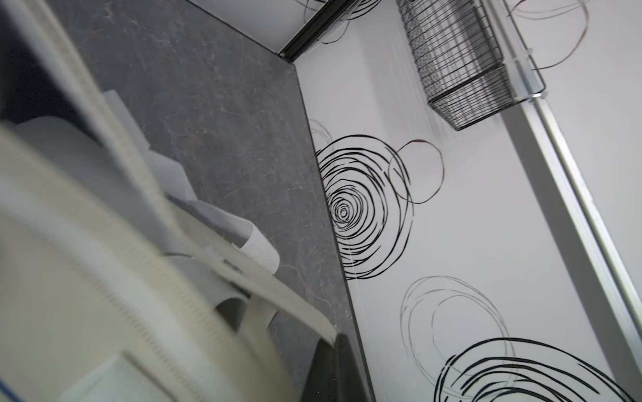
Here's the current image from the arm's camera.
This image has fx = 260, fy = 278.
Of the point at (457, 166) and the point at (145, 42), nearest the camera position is the point at (145, 42).
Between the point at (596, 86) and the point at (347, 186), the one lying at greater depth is the point at (347, 186).
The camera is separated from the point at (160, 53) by 0.411 meters.
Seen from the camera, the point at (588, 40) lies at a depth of 0.362 meters.
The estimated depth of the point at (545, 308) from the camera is 0.392 meters.
